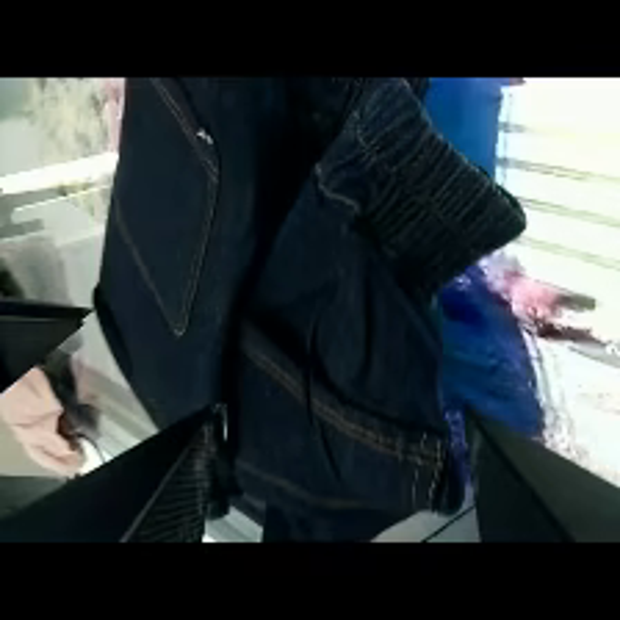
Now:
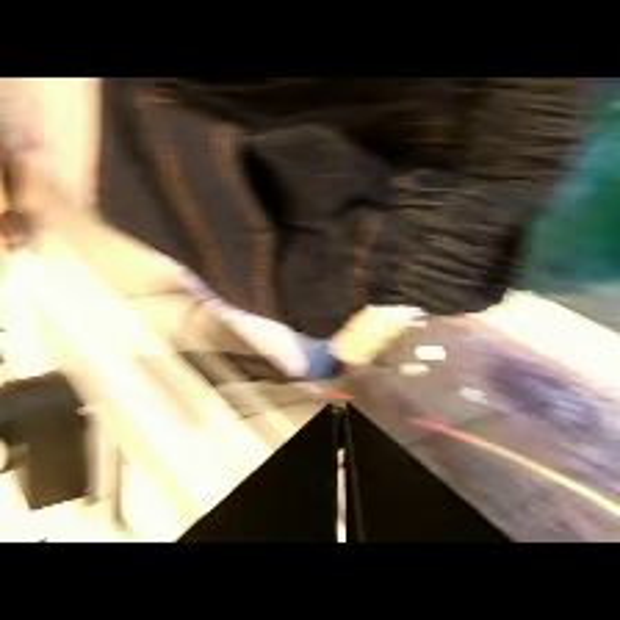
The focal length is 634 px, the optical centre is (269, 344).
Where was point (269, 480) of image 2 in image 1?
on the gripper
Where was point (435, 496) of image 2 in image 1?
on the gripper
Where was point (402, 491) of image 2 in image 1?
on the gripper
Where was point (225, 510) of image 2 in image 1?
on the gripper
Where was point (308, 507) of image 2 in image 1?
on the gripper
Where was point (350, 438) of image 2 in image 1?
on the gripper
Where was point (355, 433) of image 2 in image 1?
on the gripper
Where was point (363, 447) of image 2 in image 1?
on the gripper
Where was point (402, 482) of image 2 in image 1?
on the gripper
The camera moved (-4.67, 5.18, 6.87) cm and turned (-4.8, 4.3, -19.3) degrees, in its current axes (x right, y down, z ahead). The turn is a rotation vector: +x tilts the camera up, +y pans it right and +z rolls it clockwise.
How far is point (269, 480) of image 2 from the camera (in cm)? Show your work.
Match in image 1: it moves with the camera, so can't triangulate
Depth by eye ≈ 11.8 cm
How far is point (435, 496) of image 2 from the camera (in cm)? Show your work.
Match in image 1: it moves with the camera, so can't triangulate
Depth by eye ≈ 11.2 cm
